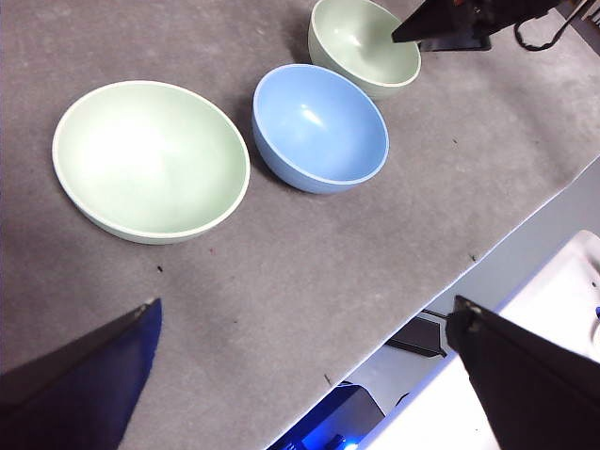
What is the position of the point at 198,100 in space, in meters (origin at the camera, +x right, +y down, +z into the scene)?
(-0.084, -0.104, 0.358)

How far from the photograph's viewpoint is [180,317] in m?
0.327

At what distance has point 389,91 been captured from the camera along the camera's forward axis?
0.478 metres

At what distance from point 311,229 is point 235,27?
259 millimetres

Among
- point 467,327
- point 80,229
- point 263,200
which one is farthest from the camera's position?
point 263,200

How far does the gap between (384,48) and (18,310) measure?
1.564ft

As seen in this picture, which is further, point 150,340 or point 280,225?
point 280,225

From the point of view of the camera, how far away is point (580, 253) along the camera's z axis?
0.531 metres

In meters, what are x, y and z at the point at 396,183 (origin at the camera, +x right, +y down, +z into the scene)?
(0.107, -0.047, 0.473)

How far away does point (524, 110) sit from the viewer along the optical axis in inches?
25.02

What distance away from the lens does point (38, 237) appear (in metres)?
0.317

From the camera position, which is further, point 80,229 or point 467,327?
point 80,229

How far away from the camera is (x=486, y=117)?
0.593m

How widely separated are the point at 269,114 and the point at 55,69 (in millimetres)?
193

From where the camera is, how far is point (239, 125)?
0.433m

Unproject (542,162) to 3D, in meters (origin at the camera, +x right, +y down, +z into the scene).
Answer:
(0.336, -0.087, 0.591)

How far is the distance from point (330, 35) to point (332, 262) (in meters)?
0.302

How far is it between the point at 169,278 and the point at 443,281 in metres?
0.266

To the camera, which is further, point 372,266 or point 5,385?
point 372,266

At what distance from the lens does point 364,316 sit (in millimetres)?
383

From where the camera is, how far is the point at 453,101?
0.582m

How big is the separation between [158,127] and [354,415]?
344mm

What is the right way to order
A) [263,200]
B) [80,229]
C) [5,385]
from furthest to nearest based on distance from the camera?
[263,200] → [80,229] → [5,385]
